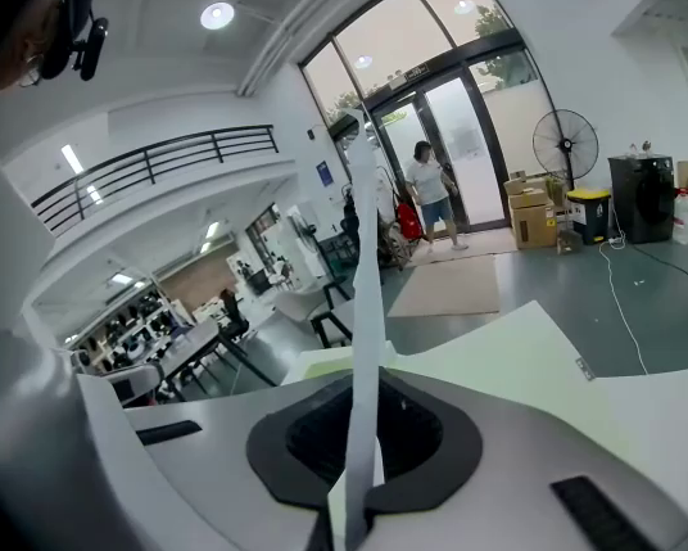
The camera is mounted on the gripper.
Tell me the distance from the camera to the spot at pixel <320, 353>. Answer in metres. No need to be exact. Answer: 0.4 meters
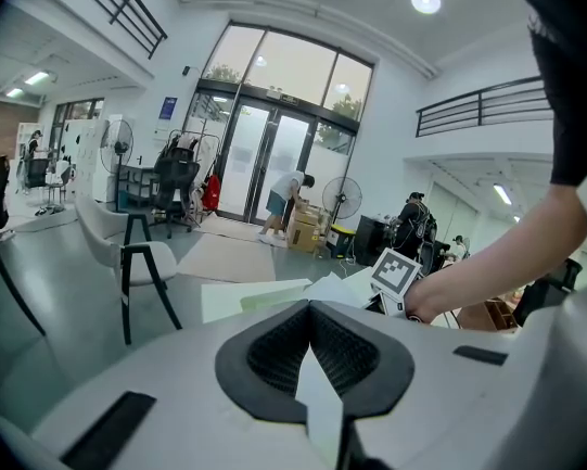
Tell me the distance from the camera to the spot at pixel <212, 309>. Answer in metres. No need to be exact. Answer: 0.2 meters
